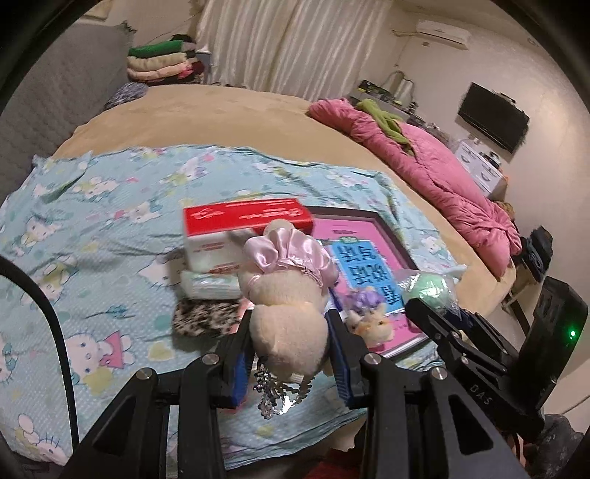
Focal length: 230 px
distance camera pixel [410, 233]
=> 0.539 m
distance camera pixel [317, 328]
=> 0.095 m
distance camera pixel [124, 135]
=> 0.489 m
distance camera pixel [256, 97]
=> 1.161 m
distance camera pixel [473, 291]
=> 0.483 m
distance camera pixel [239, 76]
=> 1.944 m
